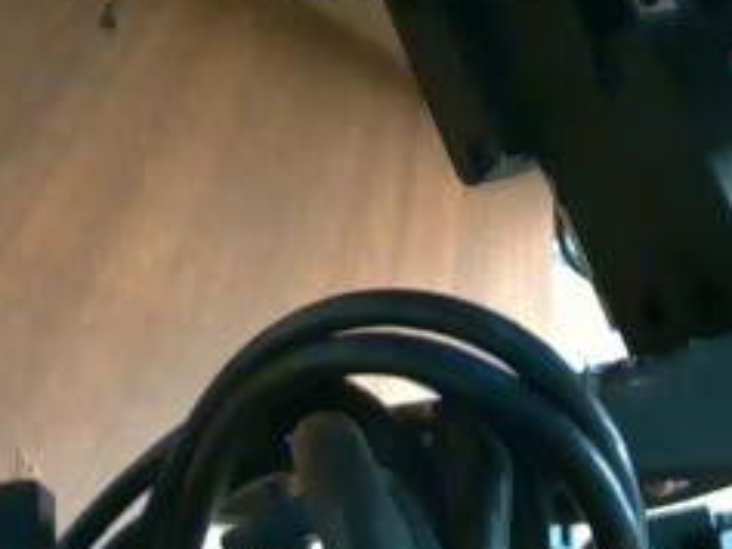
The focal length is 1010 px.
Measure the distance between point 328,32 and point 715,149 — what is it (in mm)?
744

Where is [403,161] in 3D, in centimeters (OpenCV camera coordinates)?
(3.2, -8.9, 79.8)

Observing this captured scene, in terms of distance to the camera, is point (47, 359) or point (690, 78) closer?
point (690, 78)

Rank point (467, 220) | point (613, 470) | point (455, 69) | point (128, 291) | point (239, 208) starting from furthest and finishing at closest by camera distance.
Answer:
point (467, 220), point (239, 208), point (128, 291), point (455, 69), point (613, 470)

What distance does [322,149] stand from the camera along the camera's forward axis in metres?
0.754

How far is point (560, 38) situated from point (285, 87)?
2.026 ft

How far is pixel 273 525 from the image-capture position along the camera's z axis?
139mm

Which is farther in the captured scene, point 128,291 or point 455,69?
point 128,291

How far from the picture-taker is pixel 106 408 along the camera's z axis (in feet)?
1.718

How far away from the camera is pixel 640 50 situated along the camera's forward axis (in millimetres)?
157

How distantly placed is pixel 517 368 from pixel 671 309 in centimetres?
5.2

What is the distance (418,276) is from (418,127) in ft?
0.573

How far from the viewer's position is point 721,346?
139mm

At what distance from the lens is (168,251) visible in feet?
2.014

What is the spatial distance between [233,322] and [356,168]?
0.203 metres

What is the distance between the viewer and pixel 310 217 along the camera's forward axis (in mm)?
698

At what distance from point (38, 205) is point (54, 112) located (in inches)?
3.13

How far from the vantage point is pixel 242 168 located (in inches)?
27.30

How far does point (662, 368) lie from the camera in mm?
139

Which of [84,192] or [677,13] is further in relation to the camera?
[84,192]

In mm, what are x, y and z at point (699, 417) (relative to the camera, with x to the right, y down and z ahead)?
(47, 20, 136)

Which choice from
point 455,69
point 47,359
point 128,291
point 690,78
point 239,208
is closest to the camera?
point 690,78

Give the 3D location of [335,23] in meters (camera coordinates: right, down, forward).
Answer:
(-0.024, -0.217, 0.878)
